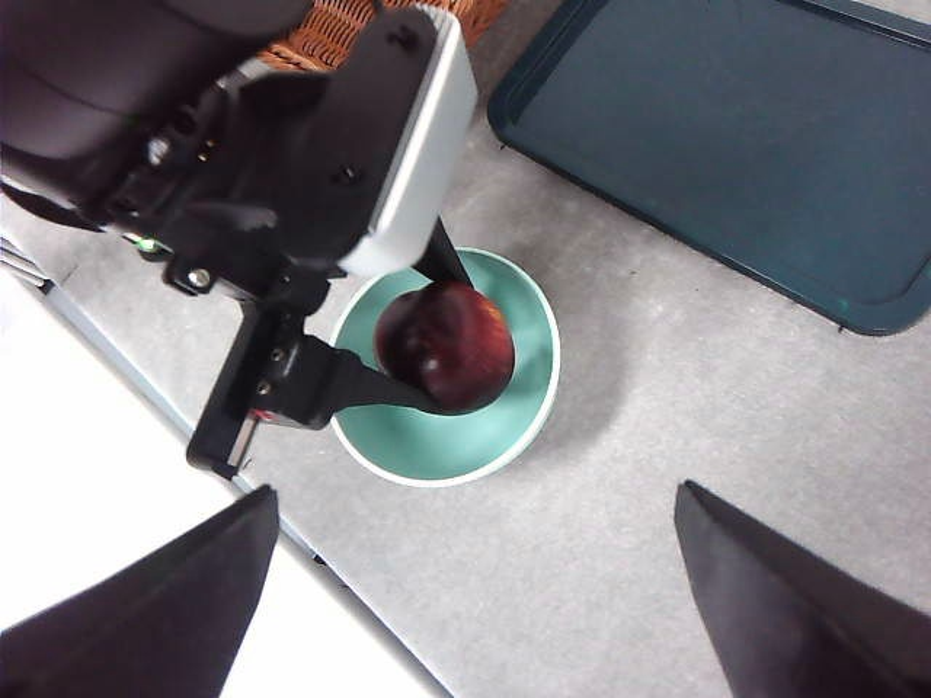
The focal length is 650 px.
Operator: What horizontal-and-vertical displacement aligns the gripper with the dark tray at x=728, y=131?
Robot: 0.137 m right, then 0.052 m up
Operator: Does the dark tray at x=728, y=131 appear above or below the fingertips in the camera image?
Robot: Above
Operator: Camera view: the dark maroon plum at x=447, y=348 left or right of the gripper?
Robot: Left
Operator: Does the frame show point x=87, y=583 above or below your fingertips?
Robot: Below
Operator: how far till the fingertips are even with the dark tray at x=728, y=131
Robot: 0.275 m
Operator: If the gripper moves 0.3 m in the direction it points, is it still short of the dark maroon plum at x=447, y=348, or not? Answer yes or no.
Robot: No
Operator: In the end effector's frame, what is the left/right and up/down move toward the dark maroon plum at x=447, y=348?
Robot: 0.012 m left, then 0.021 m down
